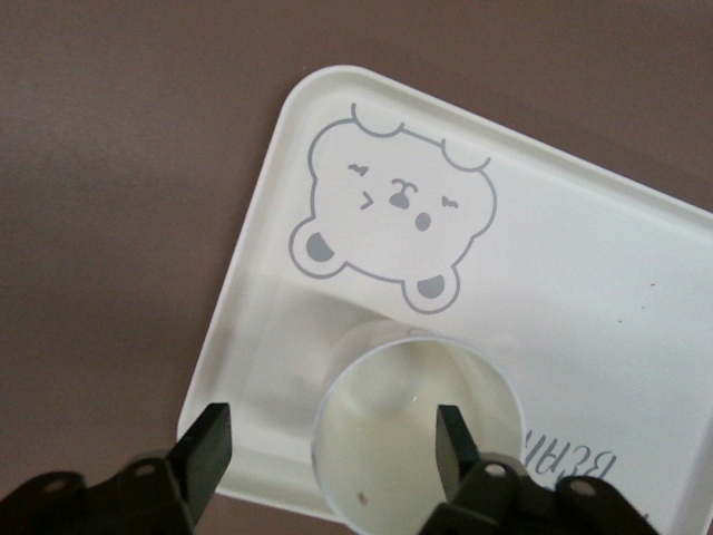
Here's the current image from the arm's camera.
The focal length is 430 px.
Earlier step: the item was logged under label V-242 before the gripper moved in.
Tell me the distance between the camera and the cup @ column 391, row 445. I need it in cm.

20.8 cm.

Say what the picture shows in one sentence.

A black gripper is positioned near a white cup on a white tray decorated with a cartoon bear face.

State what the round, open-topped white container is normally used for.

Holding drinks

In this picture, how far from the camera is the tray @ column 579, row 289, in cm?

24.1 cm.

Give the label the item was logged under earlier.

V-242

Less than 11 cm between the lens and the point at column 85, row 459?

No.

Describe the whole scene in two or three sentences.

A white tray printed with a grey cartoon bear face lies on a plain brown surface. A white cup stands on the tray, seen from above, with a small brownish speck inside it. The two black jaws of a gripper reach in from the bottom of the view, near the cup.

